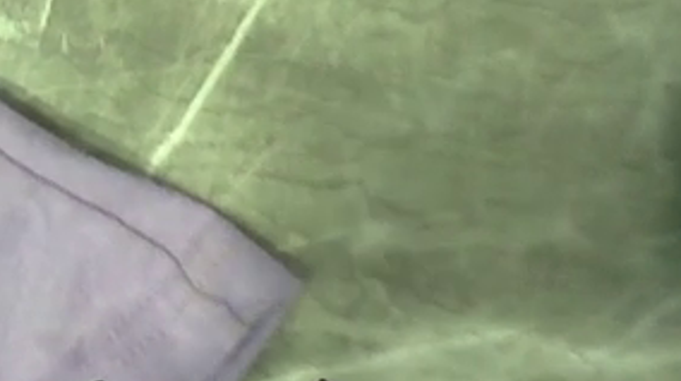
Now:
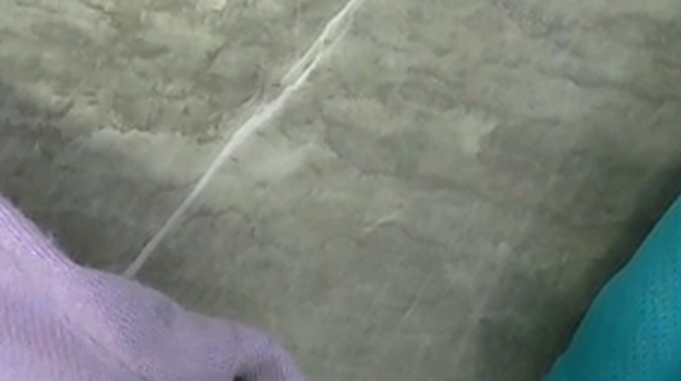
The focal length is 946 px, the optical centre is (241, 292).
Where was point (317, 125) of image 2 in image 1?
out of view
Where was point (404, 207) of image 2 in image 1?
out of view
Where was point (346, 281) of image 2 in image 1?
[482, 47]
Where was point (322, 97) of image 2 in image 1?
out of view
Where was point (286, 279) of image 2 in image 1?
[407, 50]
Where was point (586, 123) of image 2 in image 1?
out of view
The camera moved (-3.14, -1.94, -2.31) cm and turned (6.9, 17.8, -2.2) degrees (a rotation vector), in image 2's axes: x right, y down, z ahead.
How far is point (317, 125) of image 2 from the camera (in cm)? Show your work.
Same point in image 1: out of view, so can't triangulate
Depth by eye ≈ 18.3 cm
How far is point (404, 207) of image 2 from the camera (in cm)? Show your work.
Same point in image 1: out of view, so can't triangulate
Depth by eye ≈ 19.2 cm
